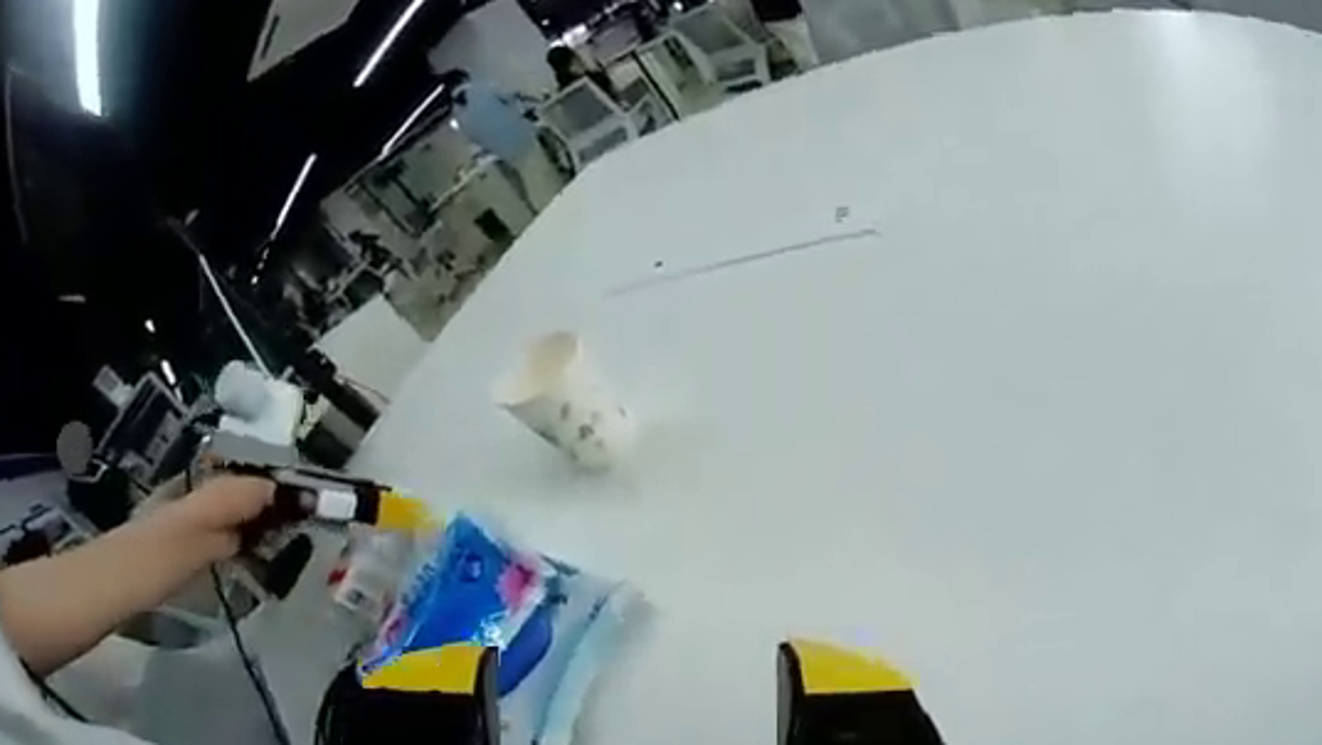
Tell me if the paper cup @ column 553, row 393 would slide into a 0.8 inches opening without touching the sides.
No.
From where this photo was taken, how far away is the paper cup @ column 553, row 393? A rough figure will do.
About 31 centimetres.
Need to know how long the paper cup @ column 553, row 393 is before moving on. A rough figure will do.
About 9 centimetres.
